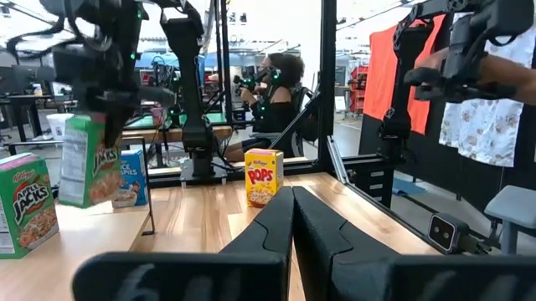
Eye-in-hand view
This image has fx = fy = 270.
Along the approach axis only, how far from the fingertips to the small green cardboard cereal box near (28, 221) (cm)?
Something like 21.4 cm.
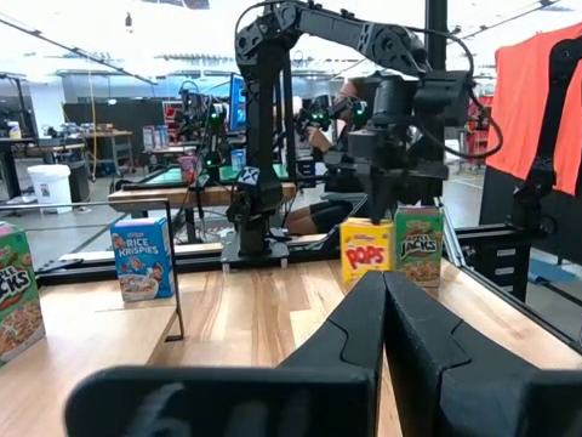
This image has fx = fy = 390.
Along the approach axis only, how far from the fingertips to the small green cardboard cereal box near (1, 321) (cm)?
Something like 21.4 cm.
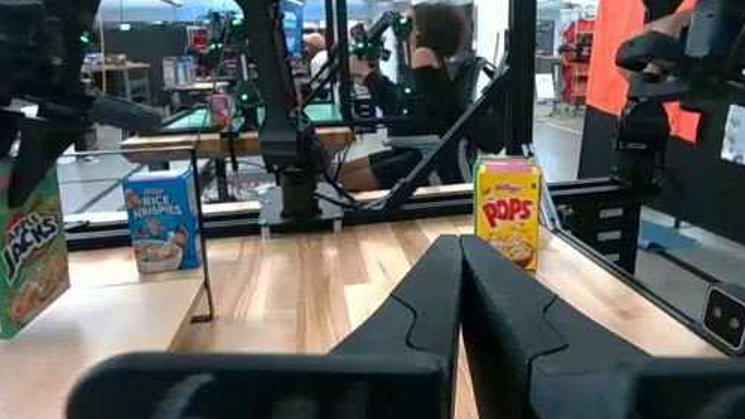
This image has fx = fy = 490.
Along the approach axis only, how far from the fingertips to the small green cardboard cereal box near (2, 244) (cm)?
Something like 22.2 cm.
